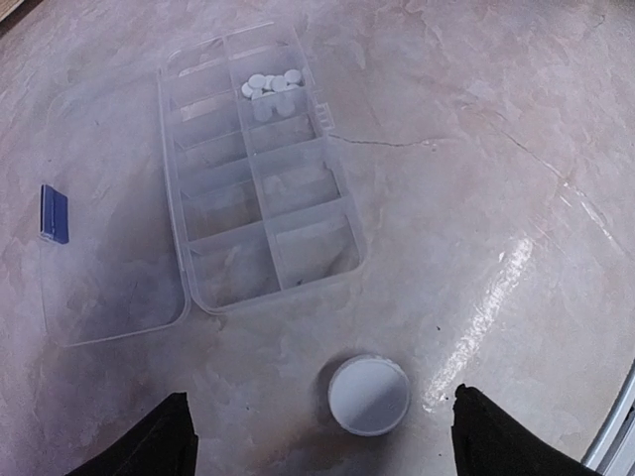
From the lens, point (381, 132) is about 5.8 inches away.
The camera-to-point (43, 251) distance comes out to 5.5 inches.
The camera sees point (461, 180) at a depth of 5.6 inches.
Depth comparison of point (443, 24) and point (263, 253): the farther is point (443, 24).
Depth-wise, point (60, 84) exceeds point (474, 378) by 1.7 inches.
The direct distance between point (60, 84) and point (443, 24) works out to 9.3 inches.
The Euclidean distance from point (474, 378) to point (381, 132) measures 4.4 inches.
